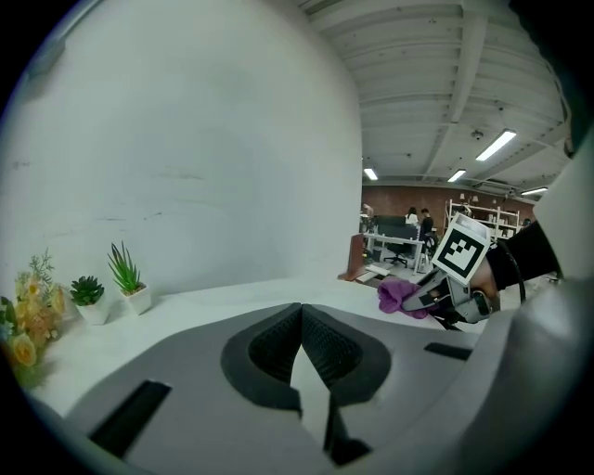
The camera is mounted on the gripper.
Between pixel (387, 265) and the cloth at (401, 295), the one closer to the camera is the cloth at (401, 295).
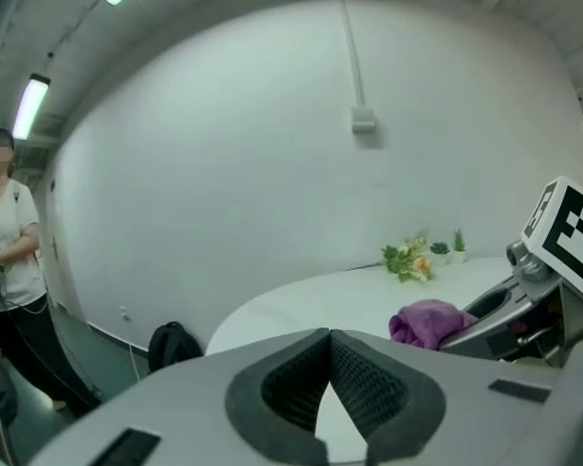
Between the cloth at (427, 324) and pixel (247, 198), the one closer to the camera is the cloth at (427, 324).
